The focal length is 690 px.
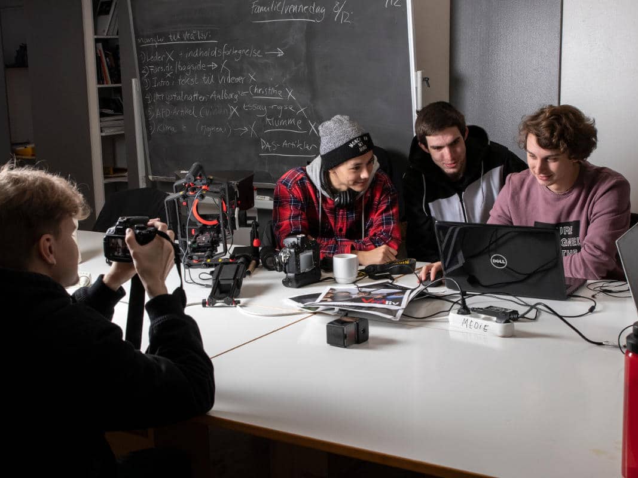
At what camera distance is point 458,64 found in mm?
3734

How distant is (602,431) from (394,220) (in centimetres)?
176

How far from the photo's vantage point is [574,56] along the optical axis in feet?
11.3

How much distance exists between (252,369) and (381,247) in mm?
1168

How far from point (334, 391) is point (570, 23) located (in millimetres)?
2669

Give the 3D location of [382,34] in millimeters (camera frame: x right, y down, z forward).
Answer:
(345, -1102, 3713)

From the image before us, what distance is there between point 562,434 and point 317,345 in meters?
0.70

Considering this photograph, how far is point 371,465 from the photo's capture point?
208 cm

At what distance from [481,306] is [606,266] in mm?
586

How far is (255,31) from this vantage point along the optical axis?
417cm

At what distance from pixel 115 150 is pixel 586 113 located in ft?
12.0

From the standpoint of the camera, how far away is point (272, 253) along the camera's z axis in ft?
8.63

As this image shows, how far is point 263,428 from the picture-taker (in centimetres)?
135

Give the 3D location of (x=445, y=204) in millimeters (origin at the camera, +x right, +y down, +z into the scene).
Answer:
(575, -160, 3140)

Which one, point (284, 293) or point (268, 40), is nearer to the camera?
point (284, 293)

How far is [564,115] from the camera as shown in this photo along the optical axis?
248 cm

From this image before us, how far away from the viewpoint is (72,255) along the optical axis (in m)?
1.34

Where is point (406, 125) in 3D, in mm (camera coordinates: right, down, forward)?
(477, -622, 3760)

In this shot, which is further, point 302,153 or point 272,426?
point 302,153

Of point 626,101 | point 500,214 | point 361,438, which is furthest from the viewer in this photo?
point 626,101

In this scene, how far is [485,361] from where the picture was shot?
5.40ft

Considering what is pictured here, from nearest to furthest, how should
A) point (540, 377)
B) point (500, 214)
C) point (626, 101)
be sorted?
point (540, 377)
point (500, 214)
point (626, 101)

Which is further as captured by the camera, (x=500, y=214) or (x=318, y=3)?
(x=318, y=3)
